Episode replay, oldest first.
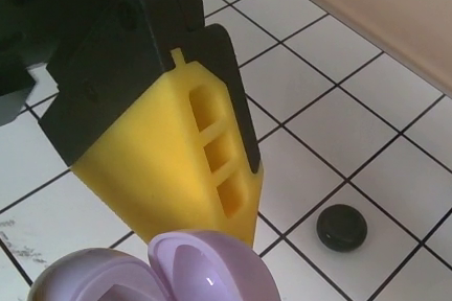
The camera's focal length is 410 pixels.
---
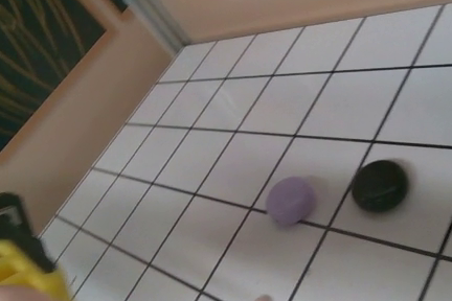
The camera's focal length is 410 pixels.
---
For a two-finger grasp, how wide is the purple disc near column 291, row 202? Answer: about 2.0 inches
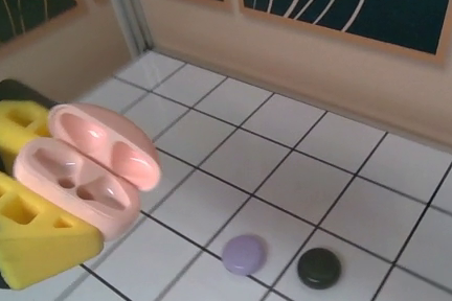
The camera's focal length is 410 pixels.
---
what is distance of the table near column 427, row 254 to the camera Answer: about 18.4 inches
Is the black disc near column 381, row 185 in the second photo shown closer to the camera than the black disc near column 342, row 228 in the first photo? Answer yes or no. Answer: yes
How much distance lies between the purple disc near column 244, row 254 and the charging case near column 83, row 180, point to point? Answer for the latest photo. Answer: about 12.8 inches
